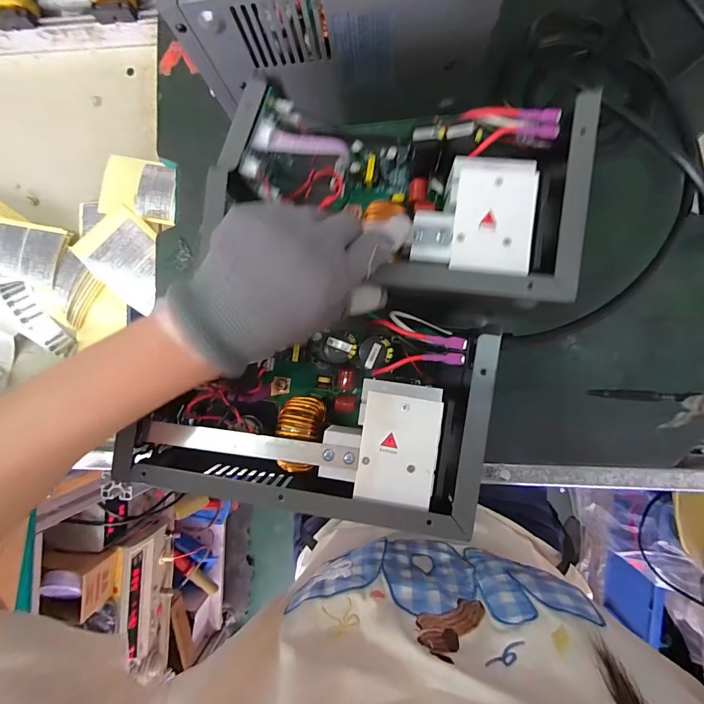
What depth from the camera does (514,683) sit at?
0.684ft

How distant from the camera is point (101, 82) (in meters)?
0.530

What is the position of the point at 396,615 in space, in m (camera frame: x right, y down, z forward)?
(0.029, 0.174, 0.242)

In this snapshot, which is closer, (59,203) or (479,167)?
(479,167)

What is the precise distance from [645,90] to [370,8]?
29.4cm

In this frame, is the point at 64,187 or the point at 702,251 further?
the point at 64,187

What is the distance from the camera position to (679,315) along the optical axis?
1.224 ft

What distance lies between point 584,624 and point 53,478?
33.2cm

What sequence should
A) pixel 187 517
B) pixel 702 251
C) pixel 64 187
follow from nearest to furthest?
pixel 702 251 → pixel 64 187 → pixel 187 517

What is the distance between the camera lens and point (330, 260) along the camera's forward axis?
0.646 ft

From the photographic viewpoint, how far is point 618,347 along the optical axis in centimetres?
38.0

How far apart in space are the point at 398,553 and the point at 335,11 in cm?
42.8

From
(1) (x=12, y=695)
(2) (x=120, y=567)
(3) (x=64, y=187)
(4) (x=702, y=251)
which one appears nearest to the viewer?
(1) (x=12, y=695)

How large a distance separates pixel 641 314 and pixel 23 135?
883mm

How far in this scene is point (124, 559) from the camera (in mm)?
676

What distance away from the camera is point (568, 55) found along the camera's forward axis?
38.0cm

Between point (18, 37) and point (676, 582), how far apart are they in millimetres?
1340

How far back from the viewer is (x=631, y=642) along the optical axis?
0.752ft

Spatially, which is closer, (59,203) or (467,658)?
(467,658)

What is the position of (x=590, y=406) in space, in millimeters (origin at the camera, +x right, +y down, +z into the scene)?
(248, 57, 383)

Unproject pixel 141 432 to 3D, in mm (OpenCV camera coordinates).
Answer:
(-154, 59, 268)

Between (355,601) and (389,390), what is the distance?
147 mm

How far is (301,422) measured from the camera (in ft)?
0.902
